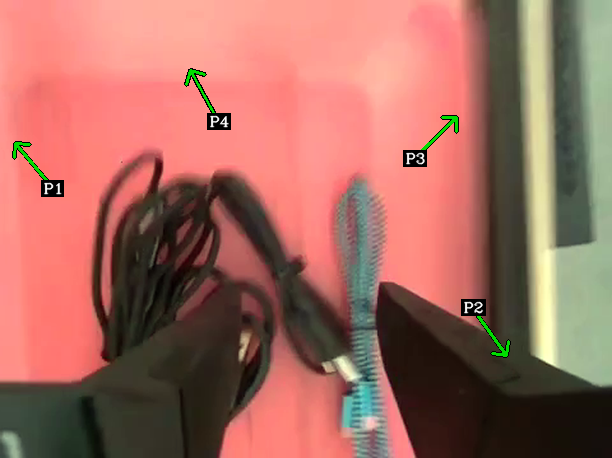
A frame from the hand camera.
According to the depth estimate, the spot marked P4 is 0.195 metres from the camera.
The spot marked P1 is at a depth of 0.173 metres.
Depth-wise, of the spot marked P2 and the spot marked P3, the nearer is the spot marked P2.
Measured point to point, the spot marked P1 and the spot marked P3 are 0.224 metres apart.
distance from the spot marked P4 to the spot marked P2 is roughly 0.183 metres
